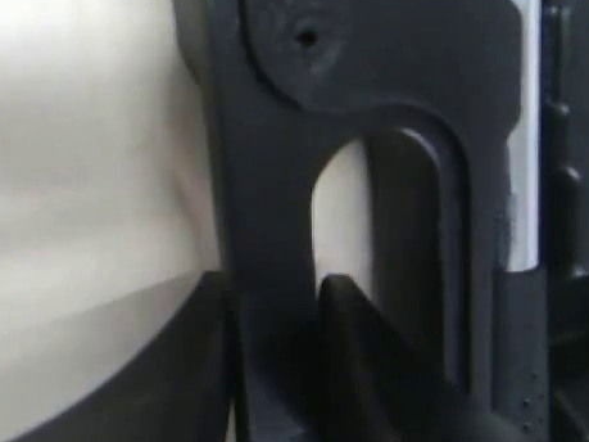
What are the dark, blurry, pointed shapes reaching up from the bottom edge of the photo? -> Gripper fingers
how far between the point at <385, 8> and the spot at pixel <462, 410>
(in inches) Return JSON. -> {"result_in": 2.3}
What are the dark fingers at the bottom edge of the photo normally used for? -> Gripping and picking things up
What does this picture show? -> A blurry close-up of a black, hard-looking object with a rounded opening, lying against a pale, cream-coloured surface, with dark gripper fingers at the bottom.
